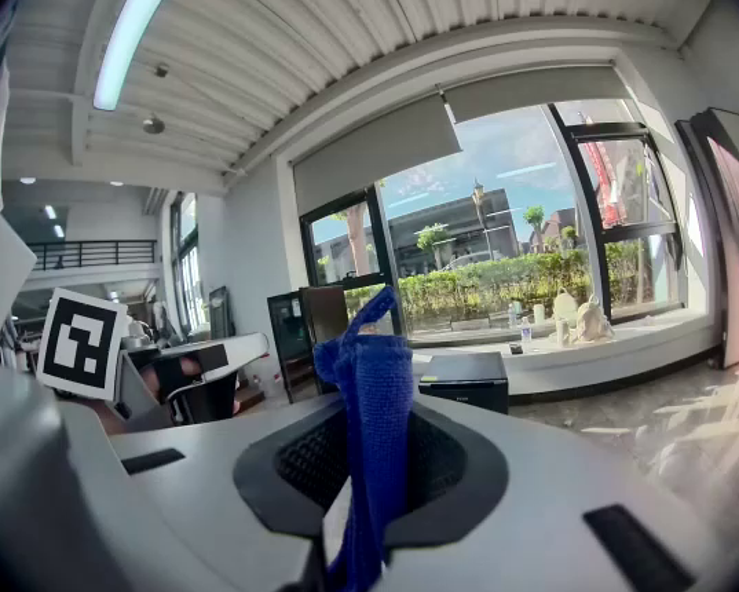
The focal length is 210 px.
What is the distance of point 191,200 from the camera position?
3056 millimetres

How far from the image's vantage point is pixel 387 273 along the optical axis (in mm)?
1804

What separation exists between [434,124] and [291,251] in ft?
5.810

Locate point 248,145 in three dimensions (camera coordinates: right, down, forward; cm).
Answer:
(-147.7, -180.9, 198.7)

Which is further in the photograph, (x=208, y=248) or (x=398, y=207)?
(x=208, y=248)

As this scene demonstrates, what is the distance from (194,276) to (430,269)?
4128 millimetres

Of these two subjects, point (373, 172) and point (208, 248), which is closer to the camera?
point (373, 172)

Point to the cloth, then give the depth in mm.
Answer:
(373,402), 82 mm

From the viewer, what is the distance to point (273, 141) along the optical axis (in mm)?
1829

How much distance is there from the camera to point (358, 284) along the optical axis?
198.6 centimetres

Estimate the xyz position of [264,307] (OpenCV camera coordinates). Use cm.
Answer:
(-121.0, 13.9, 227.6)

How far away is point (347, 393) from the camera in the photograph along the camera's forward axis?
91mm

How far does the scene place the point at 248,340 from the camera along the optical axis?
0.190m

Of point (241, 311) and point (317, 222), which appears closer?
point (317, 222)

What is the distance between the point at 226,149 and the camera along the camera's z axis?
1936 millimetres

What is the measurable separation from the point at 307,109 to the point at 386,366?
8.073ft

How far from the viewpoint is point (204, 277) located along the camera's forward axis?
3049 mm

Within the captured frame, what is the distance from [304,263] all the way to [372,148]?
1.343 metres
